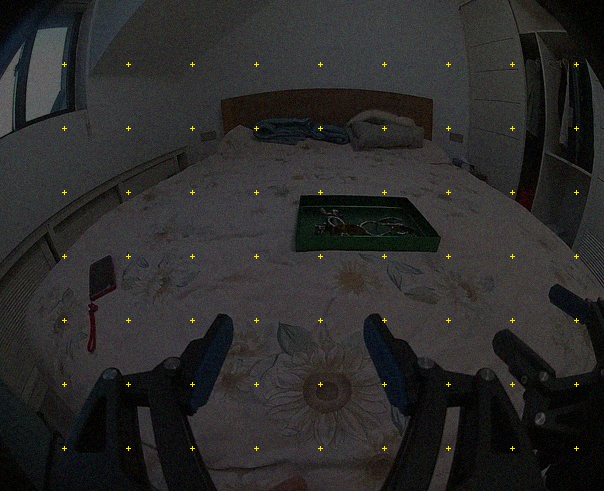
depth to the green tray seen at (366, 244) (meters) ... 0.43
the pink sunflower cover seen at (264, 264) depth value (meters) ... 0.42
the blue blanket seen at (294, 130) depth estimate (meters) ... 1.48
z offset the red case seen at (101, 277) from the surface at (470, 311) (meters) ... 0.12
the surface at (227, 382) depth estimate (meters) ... 0.24
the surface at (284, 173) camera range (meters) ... 0.96
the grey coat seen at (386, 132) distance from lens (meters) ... 1.31
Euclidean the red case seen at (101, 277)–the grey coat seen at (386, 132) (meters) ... 1.63
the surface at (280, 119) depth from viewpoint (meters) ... 1.49
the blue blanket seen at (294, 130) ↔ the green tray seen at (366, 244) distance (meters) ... 1.37
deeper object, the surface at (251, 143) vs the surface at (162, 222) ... surface at (251, 143)
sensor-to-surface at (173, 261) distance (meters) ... 0.45
